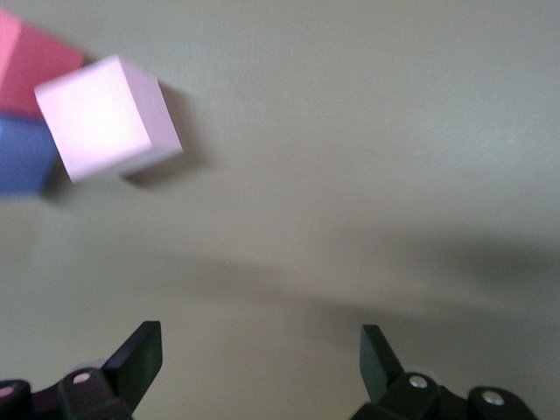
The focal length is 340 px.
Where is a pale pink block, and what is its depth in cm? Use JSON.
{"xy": [107, 117], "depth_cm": 22.3}
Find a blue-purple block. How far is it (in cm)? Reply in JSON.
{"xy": [21, 153], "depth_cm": 25.8}
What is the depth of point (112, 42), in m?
0.27
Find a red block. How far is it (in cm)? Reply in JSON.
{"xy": [36, 56], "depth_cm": 23.9}
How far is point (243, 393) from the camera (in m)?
0.31
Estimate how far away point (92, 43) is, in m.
0.27
